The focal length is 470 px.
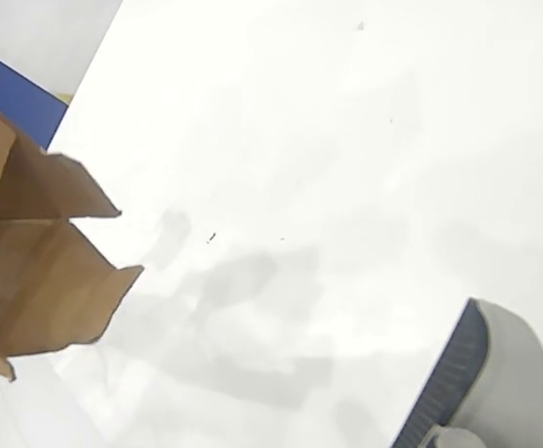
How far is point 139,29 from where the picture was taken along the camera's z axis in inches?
27.78

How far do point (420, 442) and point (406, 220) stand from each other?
0.25m

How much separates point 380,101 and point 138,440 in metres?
0.32

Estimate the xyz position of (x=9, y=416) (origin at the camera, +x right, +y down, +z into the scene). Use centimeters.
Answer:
(-112.3, 83.7, 180.5)

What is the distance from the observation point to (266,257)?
373 mm

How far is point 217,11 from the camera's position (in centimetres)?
58.4

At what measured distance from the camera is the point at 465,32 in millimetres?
365

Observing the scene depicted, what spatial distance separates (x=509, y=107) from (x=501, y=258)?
97 mm

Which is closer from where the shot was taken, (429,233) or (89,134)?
(429,233)

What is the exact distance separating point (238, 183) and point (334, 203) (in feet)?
0.33

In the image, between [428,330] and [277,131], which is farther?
[277,131]

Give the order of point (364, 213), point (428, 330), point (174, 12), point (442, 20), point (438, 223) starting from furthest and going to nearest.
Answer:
point (174, 12) → point (442, 20) → point (364, 213) → point (438, 223) → point (428, 330)

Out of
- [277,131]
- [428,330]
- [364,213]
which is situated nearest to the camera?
[428,330]

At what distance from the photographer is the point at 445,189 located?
0.32 metres

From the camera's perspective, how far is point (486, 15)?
14.23 inches

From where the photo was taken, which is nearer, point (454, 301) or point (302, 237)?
point (454, 301)

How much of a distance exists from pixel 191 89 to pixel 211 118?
70 millimetres

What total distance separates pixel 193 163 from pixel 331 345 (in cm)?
25.0

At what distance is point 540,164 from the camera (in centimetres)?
29.3

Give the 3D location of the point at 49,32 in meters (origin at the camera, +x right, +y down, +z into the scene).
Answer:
(-1.550, -1.387, 3.351)

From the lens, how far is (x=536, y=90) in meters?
0.32

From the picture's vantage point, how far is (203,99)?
0.52 meters

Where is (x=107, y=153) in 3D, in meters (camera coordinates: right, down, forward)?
(-0.204, -0.094, 0.604)
